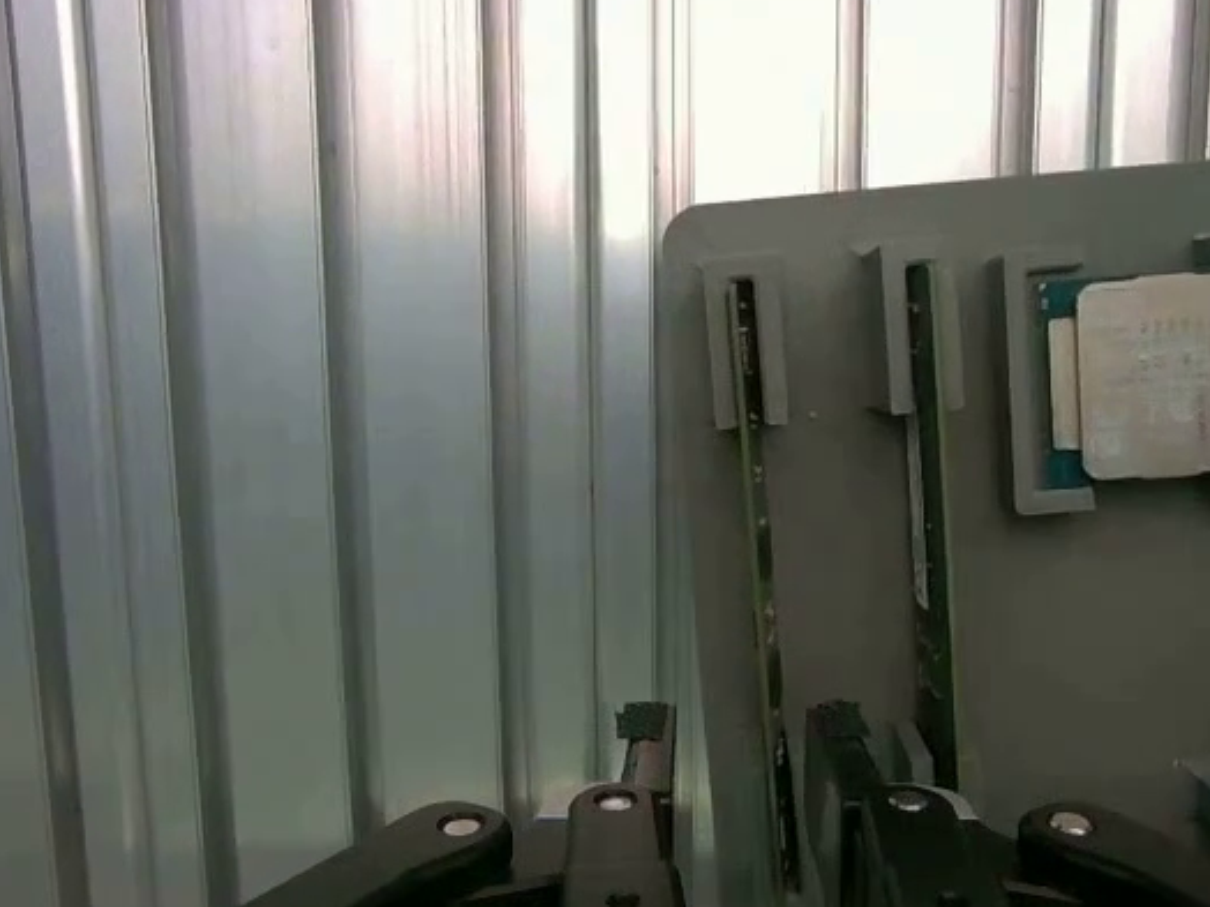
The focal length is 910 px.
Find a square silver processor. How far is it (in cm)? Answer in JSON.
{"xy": [1169, 349], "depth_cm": 19.3}
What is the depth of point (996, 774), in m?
0.22
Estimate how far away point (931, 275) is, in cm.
18.1
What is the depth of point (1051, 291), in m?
0.20
